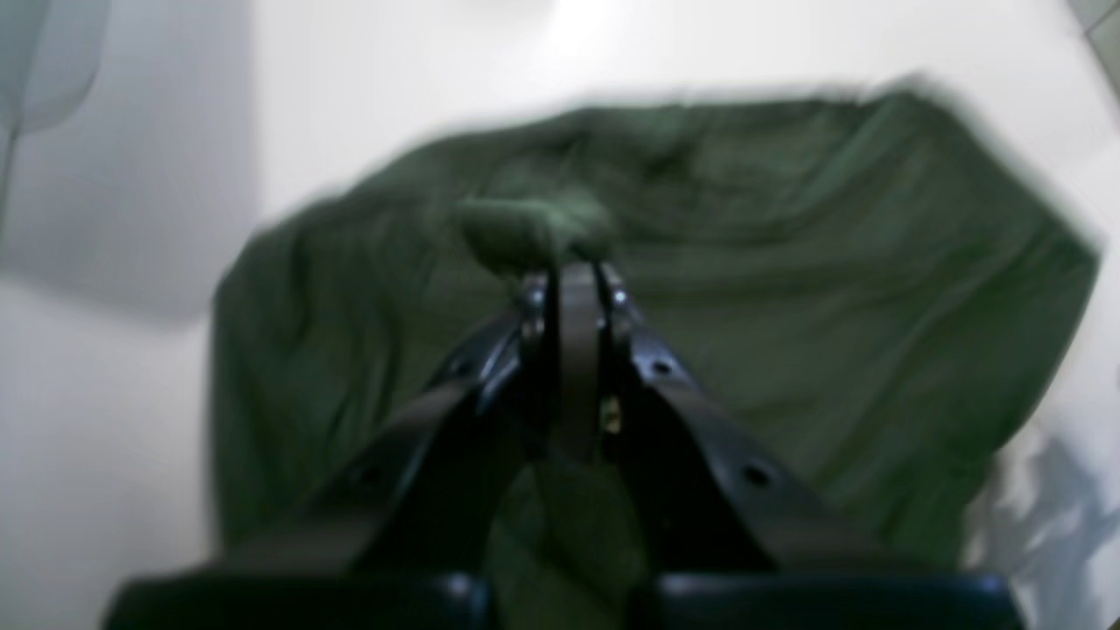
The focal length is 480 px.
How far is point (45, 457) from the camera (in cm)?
26.9
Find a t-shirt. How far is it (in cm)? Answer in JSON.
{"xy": [787, 306], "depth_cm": 33.6}
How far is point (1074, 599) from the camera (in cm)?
31.8
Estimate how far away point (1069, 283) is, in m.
0.368
